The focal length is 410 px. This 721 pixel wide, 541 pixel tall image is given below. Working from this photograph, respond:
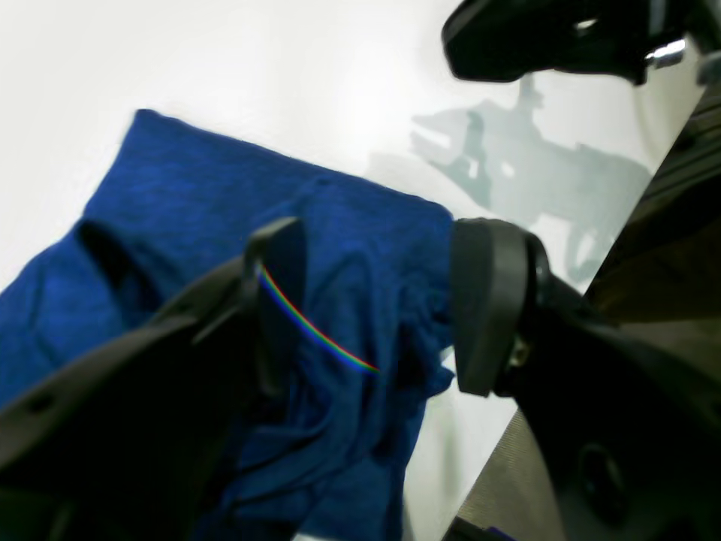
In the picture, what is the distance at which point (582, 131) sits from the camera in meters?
0.316

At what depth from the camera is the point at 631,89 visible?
1.157 ft

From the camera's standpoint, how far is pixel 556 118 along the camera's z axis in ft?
1.022

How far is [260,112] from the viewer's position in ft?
0.797

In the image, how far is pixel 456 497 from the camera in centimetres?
20.9

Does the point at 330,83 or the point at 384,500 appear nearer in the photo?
the point at 384,500

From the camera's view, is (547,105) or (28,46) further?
(547,105)

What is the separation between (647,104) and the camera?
0.353 metres

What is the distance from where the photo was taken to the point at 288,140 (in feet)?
0.796

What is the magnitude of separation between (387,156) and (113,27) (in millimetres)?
165

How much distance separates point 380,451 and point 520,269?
13.9 centimetres

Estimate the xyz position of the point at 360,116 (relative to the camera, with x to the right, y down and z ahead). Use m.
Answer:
(0.001, -0.098, 0.261)

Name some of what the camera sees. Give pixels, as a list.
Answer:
- T-shirt [206,196]

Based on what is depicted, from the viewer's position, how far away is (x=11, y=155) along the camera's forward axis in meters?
0.202

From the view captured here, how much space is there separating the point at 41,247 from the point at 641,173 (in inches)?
15.95

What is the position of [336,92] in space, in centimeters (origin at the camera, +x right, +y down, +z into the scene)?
(-1.5, -11.2, 26.1)

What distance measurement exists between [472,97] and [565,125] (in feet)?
0.280
